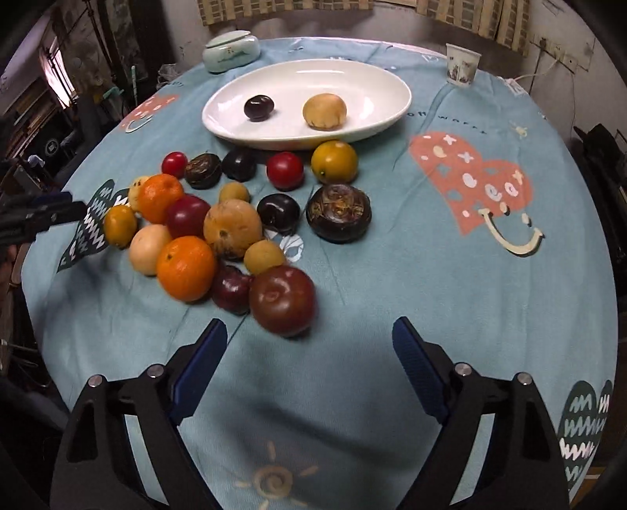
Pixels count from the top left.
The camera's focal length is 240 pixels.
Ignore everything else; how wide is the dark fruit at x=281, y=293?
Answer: 1.4in
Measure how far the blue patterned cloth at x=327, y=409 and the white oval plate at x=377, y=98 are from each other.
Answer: 12.9in
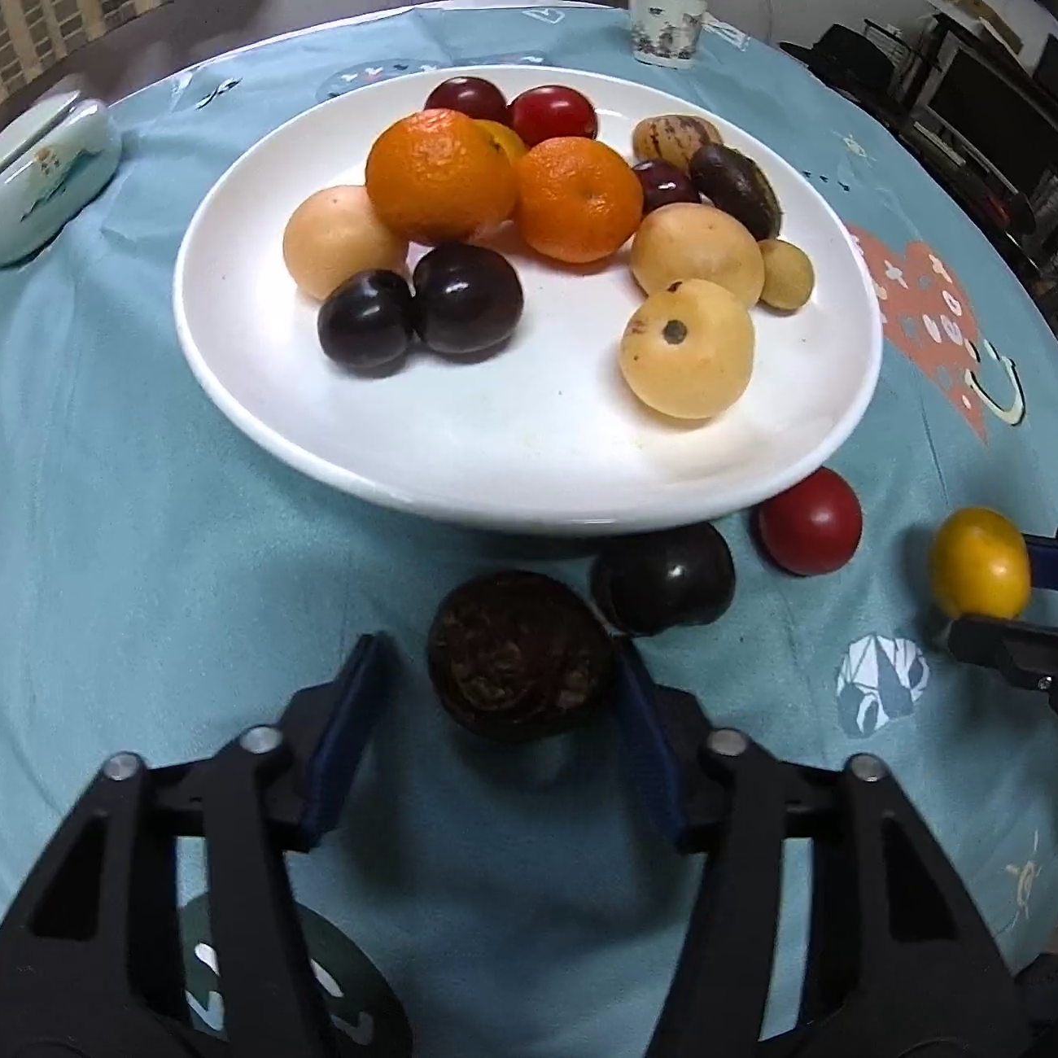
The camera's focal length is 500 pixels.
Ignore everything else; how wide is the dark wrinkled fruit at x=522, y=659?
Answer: 1.6in
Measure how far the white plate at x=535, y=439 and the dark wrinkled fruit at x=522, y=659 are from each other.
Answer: 2.4in
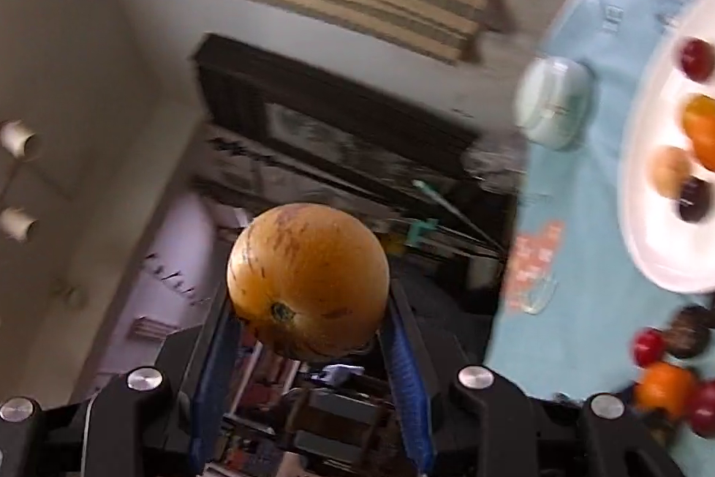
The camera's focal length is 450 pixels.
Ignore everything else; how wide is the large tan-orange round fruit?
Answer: 1.5in
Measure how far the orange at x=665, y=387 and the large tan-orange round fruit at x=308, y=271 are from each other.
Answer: 11.0in
